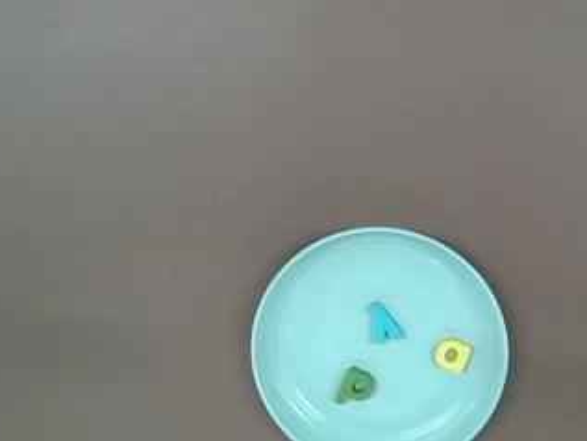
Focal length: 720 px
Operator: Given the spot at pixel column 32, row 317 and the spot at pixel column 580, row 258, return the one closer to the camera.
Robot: spot at pixel column 580, row 258
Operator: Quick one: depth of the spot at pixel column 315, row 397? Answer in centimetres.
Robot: 58.4
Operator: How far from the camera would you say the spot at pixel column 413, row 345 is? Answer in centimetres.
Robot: 56.3
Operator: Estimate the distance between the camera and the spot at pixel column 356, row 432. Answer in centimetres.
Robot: 58.1
